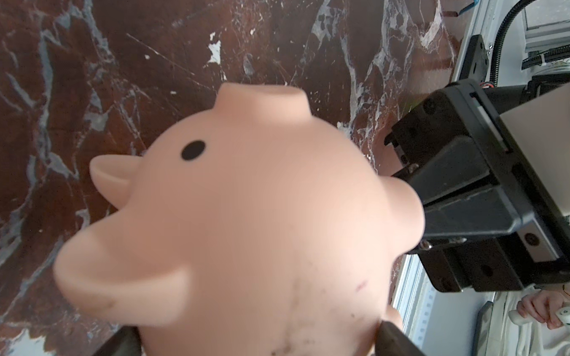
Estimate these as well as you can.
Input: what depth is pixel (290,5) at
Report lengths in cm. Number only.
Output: 18.6
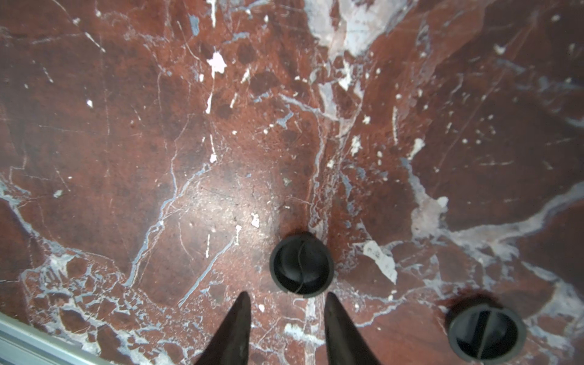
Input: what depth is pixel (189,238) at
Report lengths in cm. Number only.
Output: 12.9
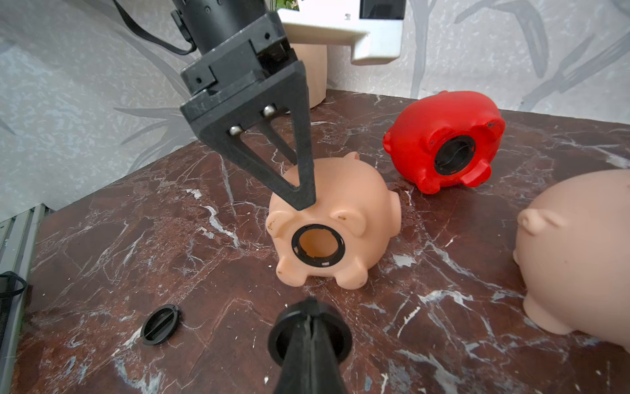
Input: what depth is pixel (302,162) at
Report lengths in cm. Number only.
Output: 13.6
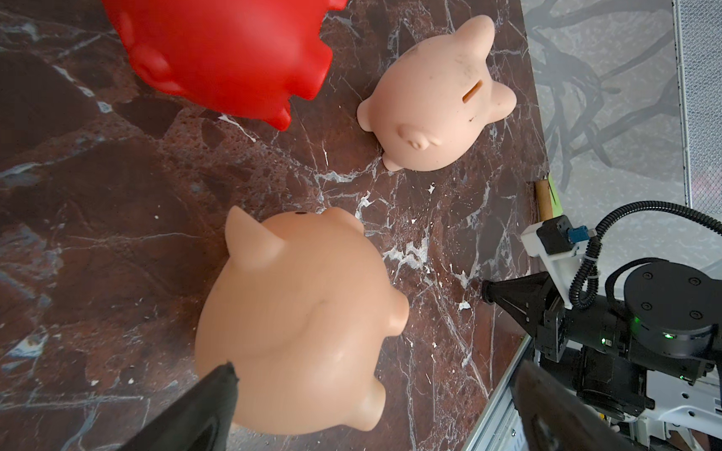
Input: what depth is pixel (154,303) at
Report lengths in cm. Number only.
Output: 17.6
